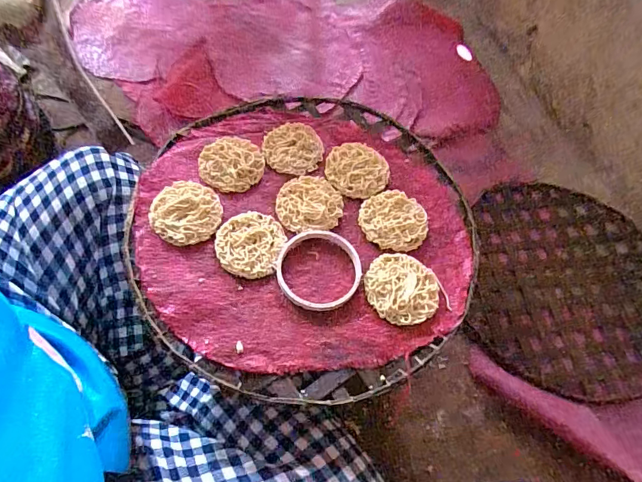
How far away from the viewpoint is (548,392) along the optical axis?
24.25 inches

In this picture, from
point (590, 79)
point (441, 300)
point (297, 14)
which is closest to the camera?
point (441, 300)

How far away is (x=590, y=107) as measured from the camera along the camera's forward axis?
85.1cm

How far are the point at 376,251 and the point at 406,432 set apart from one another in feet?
0.902

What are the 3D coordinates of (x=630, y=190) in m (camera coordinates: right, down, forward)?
(0.574, -0.094, 0.804)

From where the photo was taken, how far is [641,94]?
77.4 cm

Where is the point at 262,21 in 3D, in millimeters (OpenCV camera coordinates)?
(-131, -485, 915)

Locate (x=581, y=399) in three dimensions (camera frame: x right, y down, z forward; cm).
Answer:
(37.1, 22.7, 61.4)

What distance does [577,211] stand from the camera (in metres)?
0.801

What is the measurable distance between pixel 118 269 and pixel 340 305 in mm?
267

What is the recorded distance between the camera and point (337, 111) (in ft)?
1.819

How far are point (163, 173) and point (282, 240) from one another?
0.161 metres

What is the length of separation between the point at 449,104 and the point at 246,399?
0.757m

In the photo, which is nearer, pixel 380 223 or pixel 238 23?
pixel 380 223

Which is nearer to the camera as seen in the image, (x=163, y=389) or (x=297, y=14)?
(x=163, y=389)

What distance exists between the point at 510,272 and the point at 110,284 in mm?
616

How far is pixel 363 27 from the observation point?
0.938 m

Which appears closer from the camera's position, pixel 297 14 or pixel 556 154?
pixel 556 154

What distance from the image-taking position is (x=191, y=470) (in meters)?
0.374

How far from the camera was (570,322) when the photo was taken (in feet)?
2.242

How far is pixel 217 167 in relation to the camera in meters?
0.482

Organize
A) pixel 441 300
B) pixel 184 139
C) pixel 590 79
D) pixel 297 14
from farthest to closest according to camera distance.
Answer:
pixel 297 14 → pixel 590 79 → pixel 184 139 → pixel 441 300

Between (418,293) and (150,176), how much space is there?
32.2 cm
